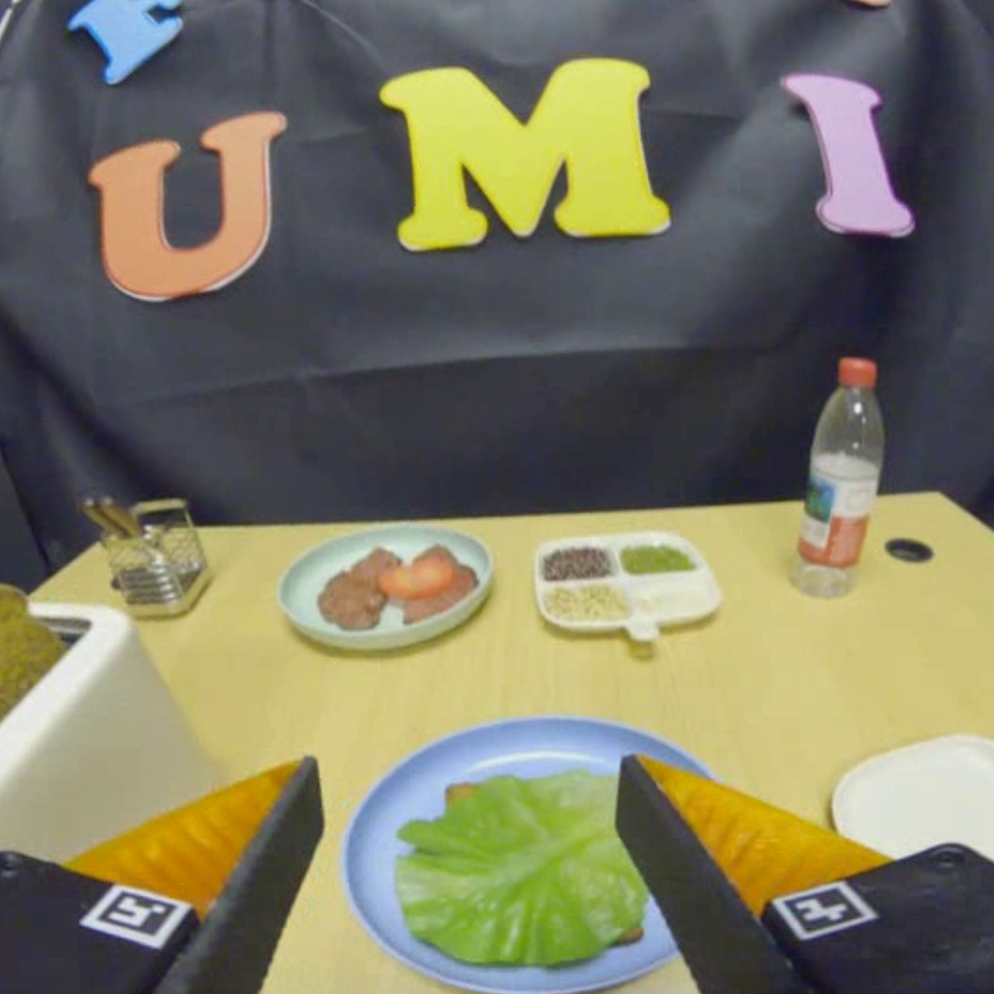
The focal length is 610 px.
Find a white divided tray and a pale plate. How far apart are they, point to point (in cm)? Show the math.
White divided tray: pixel (641, 602), depth ≈ 49.4 cm
Pale plate: pixel (406, 542), depth ≈ 63.6 cm
Gap in the image plane ≈ 22.1 cm
Depth gap = 63.6 - 49.4 = 14.2 cm
Distance = sqrt(gap in the image plane^2 + depth gap^2) = sqrt(22.1^2 + 14.2^2) = 26.3 cm
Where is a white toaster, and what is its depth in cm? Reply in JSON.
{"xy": [89, 758], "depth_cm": 18.9}
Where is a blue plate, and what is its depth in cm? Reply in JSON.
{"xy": [523, 748], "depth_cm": 34.0}
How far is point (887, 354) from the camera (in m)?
0.720
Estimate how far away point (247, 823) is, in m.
0.101
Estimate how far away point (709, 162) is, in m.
0.639
